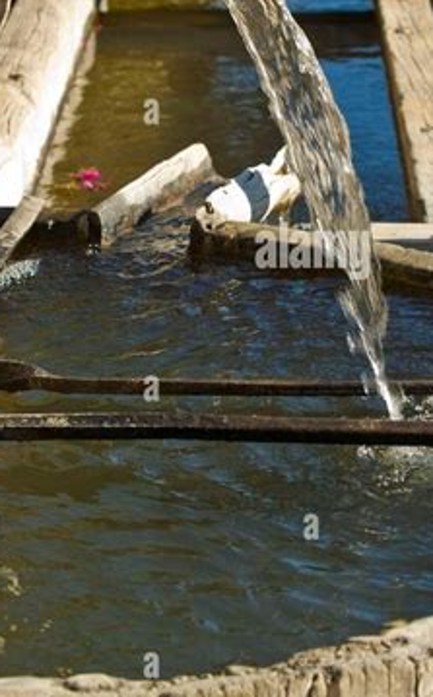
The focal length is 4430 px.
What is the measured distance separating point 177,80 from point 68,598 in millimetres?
10505

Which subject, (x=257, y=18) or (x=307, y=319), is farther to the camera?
(x=307, y=319)

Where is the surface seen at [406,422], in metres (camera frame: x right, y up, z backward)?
(0.33, -0.13, -7.63)

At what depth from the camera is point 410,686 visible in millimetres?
6052

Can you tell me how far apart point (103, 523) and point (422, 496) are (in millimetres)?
583

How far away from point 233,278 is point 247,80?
722cm

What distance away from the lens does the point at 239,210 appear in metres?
11.3

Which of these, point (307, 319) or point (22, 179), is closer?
point (307, 319)

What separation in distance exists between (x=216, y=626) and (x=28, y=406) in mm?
1947

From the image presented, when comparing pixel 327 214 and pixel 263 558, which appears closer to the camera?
pixel 263 558

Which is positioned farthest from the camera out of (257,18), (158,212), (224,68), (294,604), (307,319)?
(224,68)

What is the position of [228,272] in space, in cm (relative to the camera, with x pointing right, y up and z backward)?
(3, 18, -1035)

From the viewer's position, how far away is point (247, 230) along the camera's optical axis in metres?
10.5

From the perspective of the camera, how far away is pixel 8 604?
701 centimetres

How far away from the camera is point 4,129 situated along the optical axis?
1346cm

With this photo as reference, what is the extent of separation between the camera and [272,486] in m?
7.91

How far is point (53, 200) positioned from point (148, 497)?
18.9 ft

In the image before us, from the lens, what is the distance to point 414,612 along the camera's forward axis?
6.87 metres

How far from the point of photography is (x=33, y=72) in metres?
14.9

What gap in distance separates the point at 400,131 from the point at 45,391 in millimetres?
5848

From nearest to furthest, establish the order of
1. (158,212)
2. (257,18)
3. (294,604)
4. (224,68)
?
1. (294,604)
2. (257,18)
3. (158,212)
4. (224,68)

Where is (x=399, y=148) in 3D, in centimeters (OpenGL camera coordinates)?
(61, 67, -1486)

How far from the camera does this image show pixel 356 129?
54.9 ft
